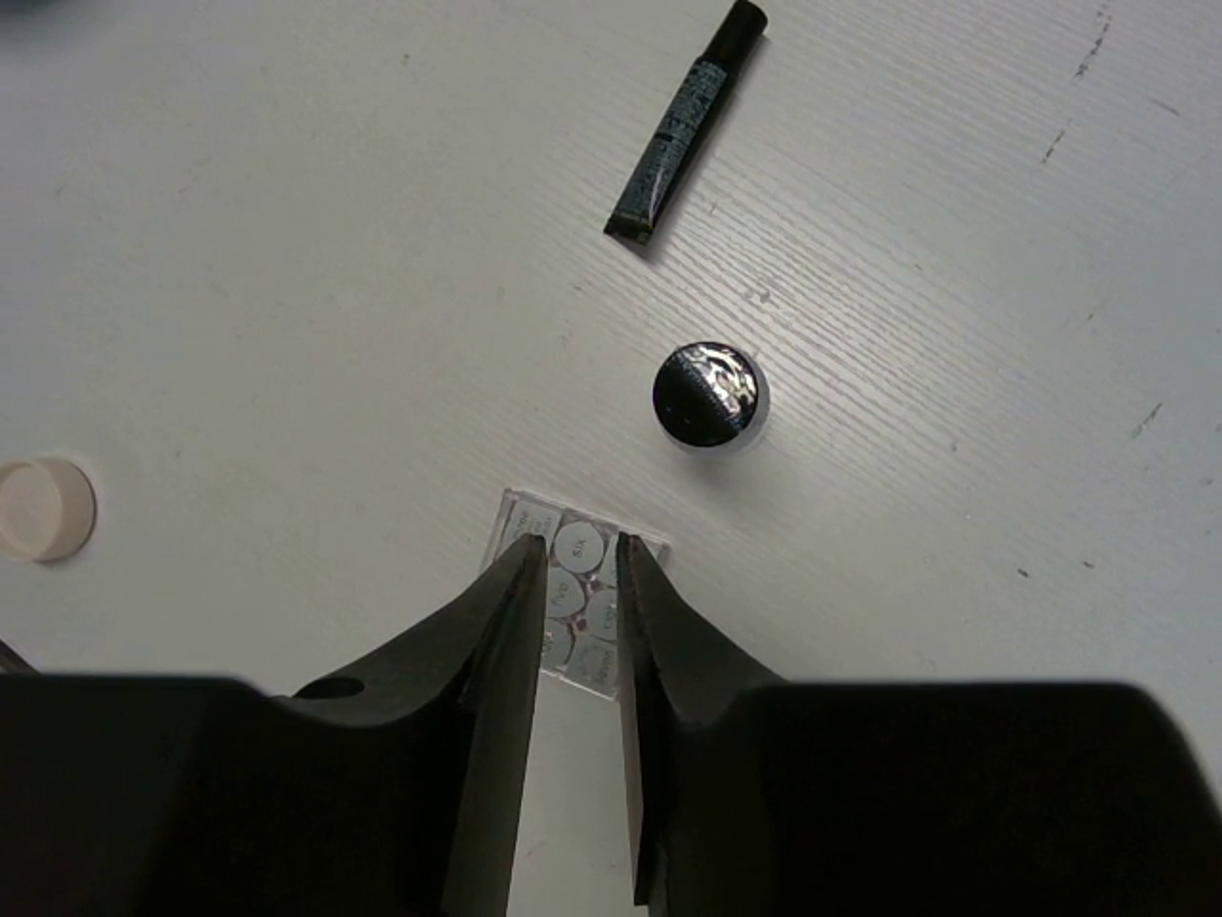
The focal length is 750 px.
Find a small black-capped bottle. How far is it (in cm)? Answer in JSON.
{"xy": [711, 390], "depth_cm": 20.6}
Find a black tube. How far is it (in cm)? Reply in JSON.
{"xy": [697, 104], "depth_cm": 28.0}
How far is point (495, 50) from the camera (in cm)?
31.2
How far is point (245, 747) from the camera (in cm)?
3.7
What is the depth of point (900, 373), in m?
0.28
